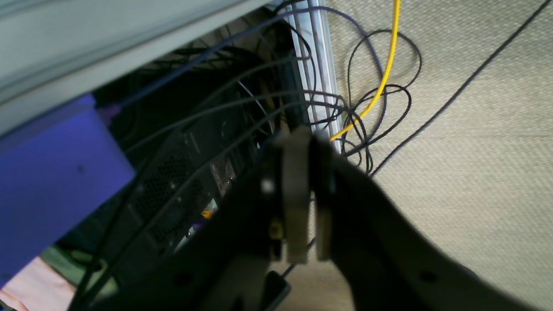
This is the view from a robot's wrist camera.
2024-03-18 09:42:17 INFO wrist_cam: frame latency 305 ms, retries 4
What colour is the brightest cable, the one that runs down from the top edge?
It is yellow.
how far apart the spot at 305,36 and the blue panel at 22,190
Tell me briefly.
distance from the spot at 305,36 to the blue panel at 22,190 is roughly 41.3 cm
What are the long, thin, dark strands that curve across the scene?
They look like cables or wires.
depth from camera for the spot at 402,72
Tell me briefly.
From the lens, the spot at 402,72 is about 50.4 cm away.
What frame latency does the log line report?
305 ms
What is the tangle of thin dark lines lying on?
It is lying on the beige, fabric-like surface.
